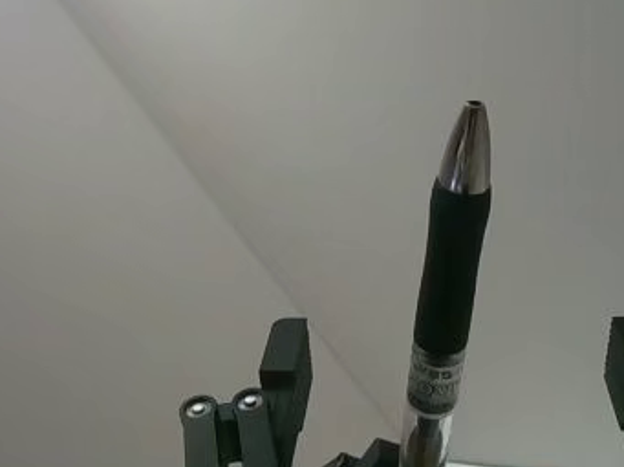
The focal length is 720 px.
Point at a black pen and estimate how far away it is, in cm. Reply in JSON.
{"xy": [460, 196], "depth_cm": 14.2}
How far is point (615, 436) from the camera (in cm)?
58.0
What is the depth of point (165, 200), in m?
0.91
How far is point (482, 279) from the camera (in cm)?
58.9
